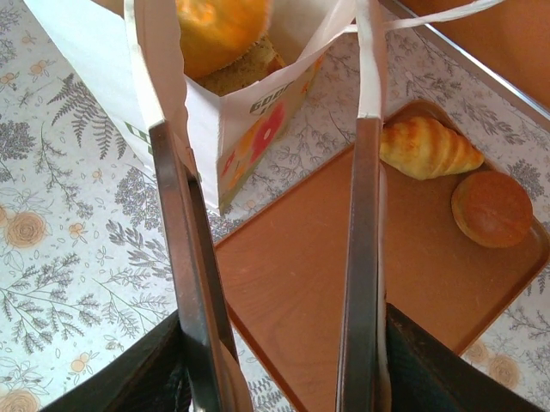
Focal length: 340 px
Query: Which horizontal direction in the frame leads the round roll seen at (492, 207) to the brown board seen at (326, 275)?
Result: left
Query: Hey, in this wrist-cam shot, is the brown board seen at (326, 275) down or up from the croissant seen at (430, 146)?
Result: down
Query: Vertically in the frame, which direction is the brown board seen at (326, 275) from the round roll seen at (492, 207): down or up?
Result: down
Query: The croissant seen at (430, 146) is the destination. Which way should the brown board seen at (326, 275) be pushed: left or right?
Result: right
